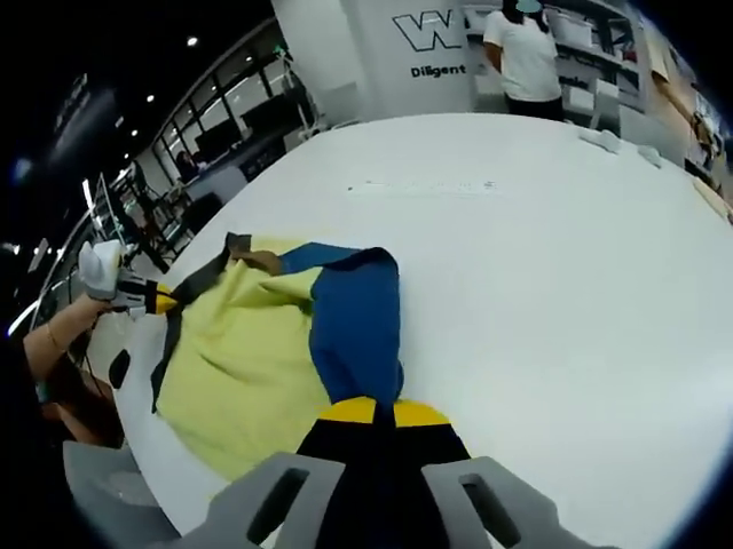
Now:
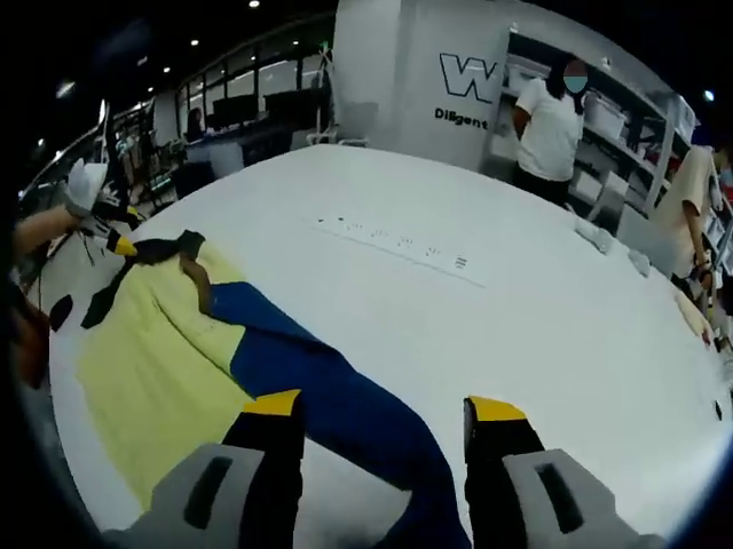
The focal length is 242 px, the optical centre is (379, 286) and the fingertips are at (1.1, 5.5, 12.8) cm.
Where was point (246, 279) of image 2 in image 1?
[312, 240]
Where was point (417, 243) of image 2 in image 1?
[447, 183]
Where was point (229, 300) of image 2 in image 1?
[300, 259]
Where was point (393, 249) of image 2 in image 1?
[428, 192]
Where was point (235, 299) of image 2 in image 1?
[305, 256]
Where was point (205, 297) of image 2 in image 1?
[277, 267]
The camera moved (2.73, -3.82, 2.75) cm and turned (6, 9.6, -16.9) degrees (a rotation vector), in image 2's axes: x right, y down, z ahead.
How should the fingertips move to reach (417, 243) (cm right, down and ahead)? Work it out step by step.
In image 1: (447, 183)
Lens distortion: too large to triangulate
Depth by eye ≈ 35.4 cm
Right of the camera ≈ 5.6 cm
Down from the camera ≈ -6.5 cm
From the fingertips = (right, down, depth) - fingertips = (5.6, -6.5, 35.4) - (1.1, 5.5, 12.8) = (4.5, -12.0, 22.6) cm
Between the fingers? no
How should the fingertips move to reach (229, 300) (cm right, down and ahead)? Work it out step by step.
In image 1: (300, 259)
Lens distortion: too large to triangulate
Depth by eye ≈ 22.9 cm
Right of the camera ≈ -16.5 cm
Down from the camera ≈ 1.5 cm
From the fingertips = (right, down, depth) - fingertips = (-16.5, 1.5, 22.9) - (1.1, 5.5, 12.8) = (-17.6, -4.0, 10.1) cm
Between the fingers? no
